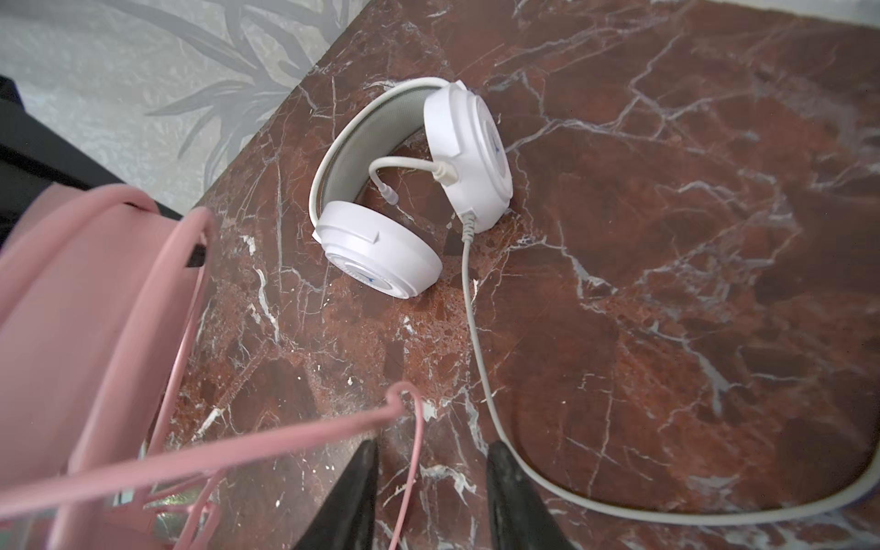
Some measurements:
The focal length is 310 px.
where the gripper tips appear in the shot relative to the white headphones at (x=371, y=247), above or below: below
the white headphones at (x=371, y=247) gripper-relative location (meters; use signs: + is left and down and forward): (0.03, -0.01, 0.12)
